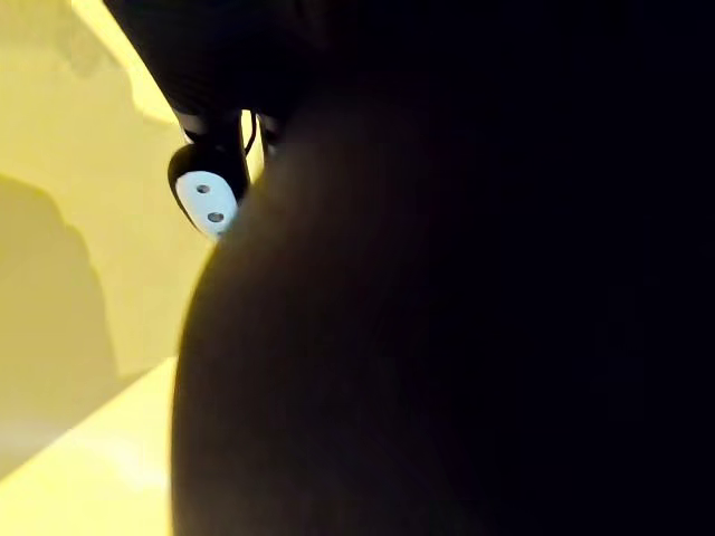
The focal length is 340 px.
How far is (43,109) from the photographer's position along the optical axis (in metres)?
0.099

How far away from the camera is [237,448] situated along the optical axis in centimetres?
5.7

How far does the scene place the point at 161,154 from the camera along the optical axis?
0.138 meters

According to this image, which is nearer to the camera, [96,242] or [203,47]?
[203,47]

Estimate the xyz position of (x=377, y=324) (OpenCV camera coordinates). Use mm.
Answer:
(2, 6, 47)

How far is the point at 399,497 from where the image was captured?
4.0 cm

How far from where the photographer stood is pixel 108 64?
0.365 ft

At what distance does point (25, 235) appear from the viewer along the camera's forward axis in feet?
0.338

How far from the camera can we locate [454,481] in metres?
0.038

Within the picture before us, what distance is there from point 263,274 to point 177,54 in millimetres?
45

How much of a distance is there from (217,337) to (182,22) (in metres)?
0.056

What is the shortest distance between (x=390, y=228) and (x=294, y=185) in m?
0.025

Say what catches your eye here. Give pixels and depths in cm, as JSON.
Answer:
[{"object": "dark mass", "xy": [469, 290], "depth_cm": 4.2}]

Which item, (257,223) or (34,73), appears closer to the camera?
(257,223)

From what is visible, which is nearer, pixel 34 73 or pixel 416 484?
pixel 416 484

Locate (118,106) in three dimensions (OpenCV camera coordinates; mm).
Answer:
(-85, -60, 118)

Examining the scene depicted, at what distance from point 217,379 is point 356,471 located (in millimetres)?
35

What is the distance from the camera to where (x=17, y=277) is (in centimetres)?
10.4
